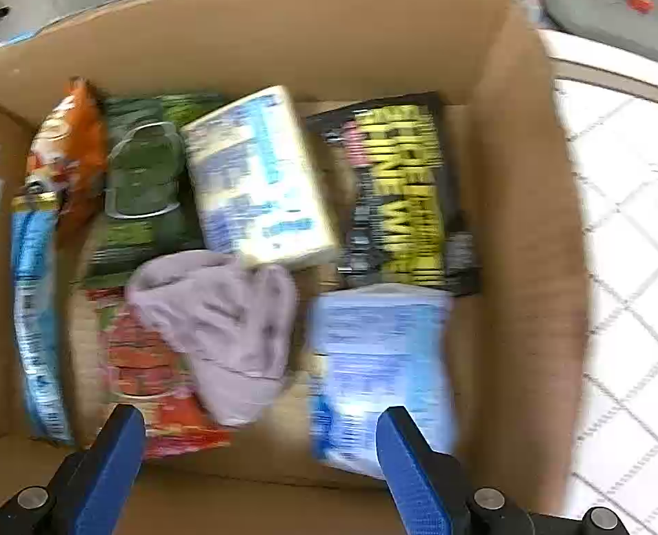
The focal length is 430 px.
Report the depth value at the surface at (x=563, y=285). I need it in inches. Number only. 5.5
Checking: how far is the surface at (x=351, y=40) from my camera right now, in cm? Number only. 19.4
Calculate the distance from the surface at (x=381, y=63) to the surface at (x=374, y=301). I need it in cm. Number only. 12.7
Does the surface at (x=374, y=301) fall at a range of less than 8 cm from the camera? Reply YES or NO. NO.
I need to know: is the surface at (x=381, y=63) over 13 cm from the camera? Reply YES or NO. YES.
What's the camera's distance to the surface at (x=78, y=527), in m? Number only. 0.058
